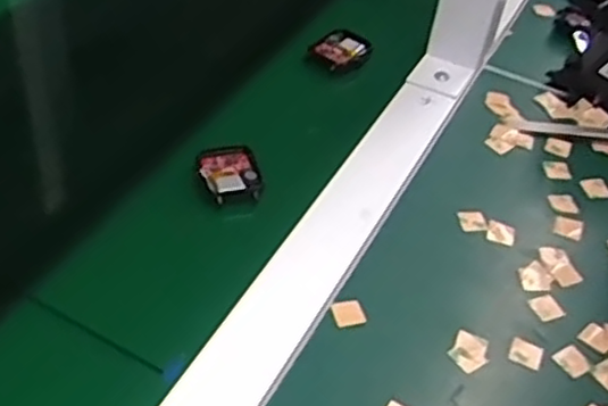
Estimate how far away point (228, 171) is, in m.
0.48
